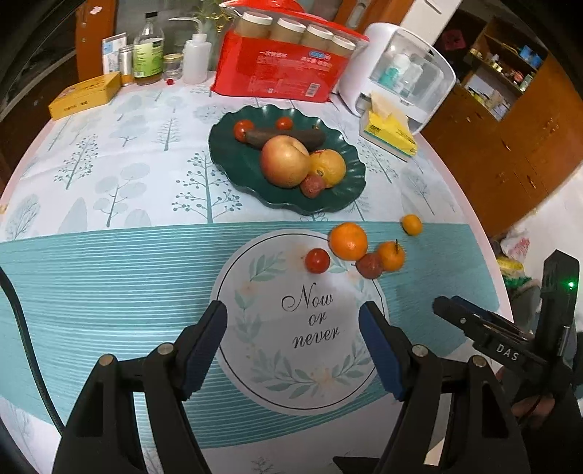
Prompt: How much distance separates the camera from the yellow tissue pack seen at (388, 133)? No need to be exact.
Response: 41 centimetres or so.

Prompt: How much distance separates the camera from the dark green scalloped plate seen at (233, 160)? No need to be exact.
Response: 27 centimetres or so.

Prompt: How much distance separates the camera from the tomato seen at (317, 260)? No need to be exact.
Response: 23 centimetres or so.

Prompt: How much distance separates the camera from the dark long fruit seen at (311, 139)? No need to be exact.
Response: 31 centimetres or so.

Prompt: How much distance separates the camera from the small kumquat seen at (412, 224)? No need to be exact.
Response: 31 centimetres or so.

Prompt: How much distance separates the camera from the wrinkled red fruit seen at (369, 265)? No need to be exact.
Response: 25 centimetres or so.

